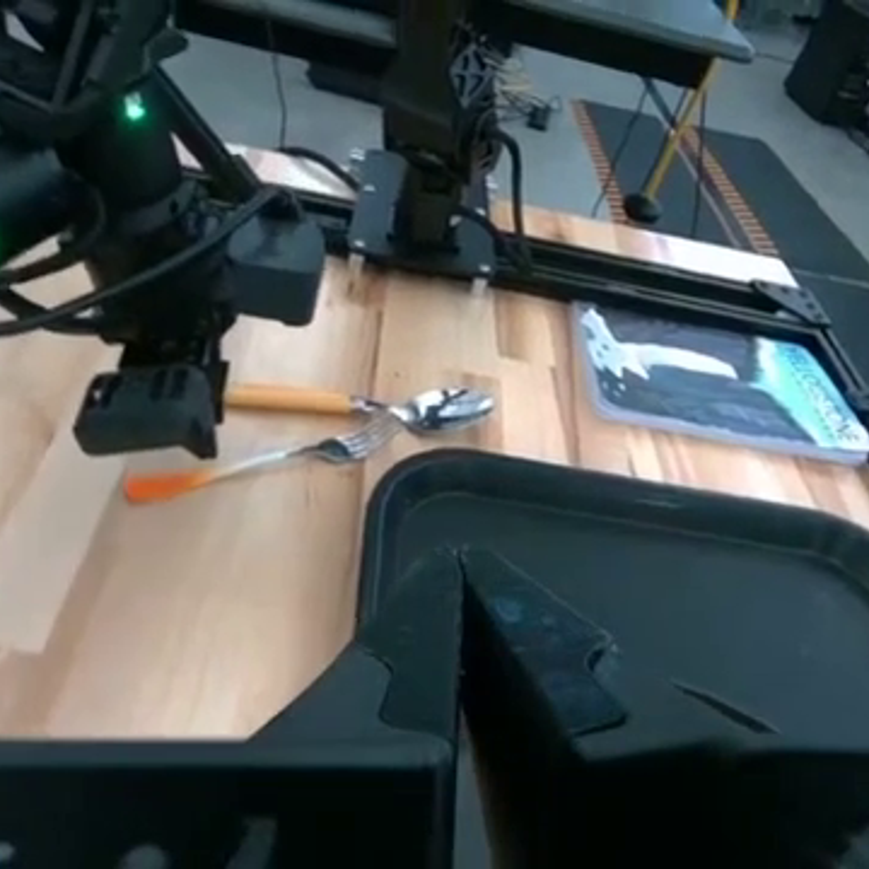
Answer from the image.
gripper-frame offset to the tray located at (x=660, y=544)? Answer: 16.6 centimetres to the right; 18.7 centimetres down; 35.6 centimetres forward
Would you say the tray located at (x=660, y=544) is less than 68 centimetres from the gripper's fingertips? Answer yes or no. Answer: yes
